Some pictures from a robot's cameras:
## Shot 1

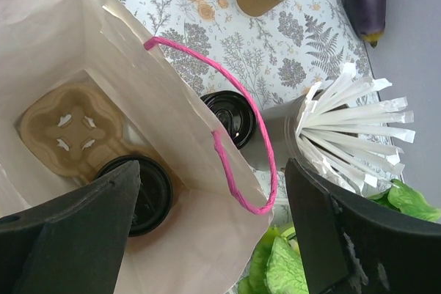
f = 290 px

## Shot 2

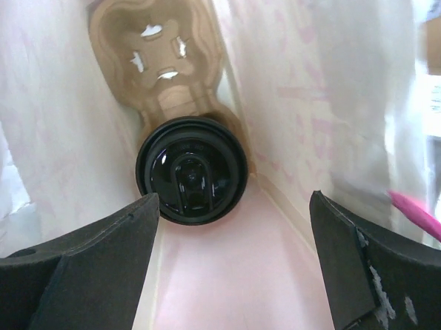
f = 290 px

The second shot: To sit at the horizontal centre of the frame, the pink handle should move left.
